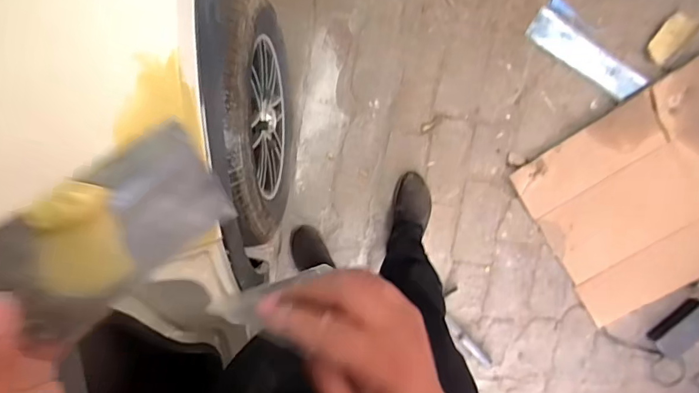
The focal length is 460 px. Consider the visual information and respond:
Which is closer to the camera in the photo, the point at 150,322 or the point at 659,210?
the point at 150,322

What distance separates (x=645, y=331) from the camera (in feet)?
4.281

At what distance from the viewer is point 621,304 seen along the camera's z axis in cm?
130.1

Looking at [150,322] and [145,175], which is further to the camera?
[150,322]

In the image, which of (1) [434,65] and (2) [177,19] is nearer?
(2) [177,19]

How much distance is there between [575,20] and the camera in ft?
4.070

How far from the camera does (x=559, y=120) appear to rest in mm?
1258

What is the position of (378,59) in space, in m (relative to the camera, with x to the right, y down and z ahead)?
(0.082, -0.369, 1.257)

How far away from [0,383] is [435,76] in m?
1.193

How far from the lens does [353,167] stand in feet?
4.302

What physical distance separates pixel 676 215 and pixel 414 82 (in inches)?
31.80

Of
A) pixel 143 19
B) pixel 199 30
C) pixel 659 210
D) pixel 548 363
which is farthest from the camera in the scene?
pixel 548 363

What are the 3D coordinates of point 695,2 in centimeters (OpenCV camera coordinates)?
(91.8, -51.4, 120.0)

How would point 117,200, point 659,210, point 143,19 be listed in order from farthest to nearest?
point 659,210, point 143,19, point 117,200

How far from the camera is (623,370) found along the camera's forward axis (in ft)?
4.455

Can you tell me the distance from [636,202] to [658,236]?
114 mm

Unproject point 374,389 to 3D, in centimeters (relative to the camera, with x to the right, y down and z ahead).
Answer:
(1.6, 12.0, 27.9)

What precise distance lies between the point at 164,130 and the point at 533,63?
120.5cm

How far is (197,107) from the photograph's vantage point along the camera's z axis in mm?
569

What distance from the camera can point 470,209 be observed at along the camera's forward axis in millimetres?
1306

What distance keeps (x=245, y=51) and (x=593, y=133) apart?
0.985 m

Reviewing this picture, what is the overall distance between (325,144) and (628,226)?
884mm

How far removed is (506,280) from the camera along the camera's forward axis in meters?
1.327
